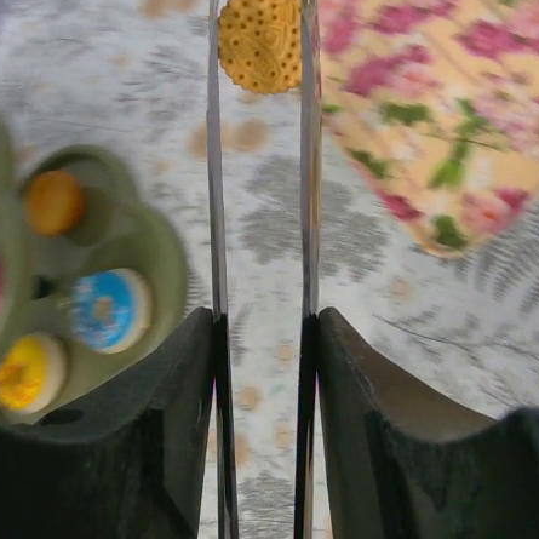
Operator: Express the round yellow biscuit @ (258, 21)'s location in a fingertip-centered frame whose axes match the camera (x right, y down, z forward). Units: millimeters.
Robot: (-3, -97, 28)
